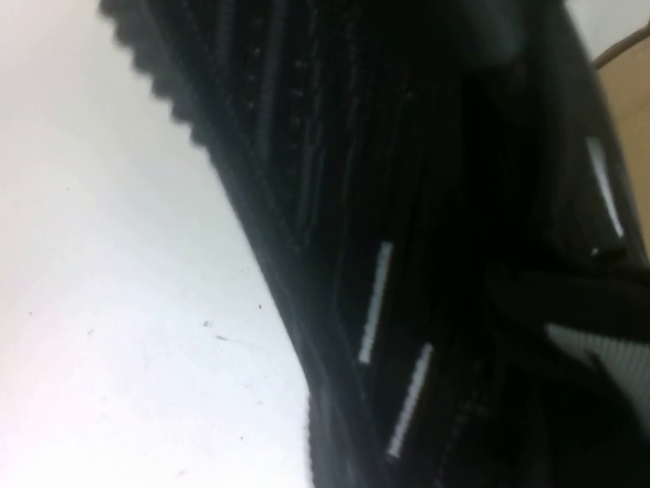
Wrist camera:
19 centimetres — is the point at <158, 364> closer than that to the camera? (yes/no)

No.

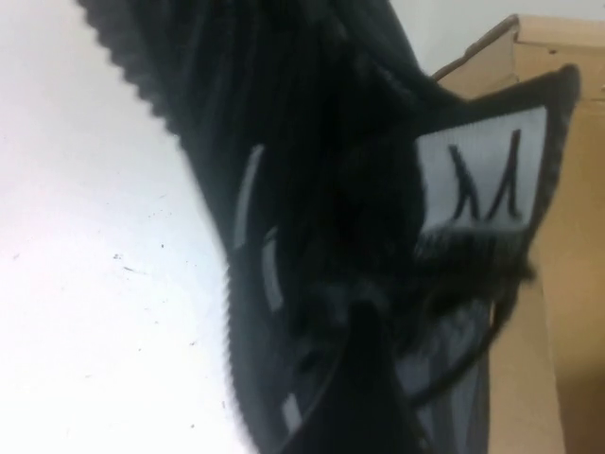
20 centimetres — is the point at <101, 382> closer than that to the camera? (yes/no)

No.

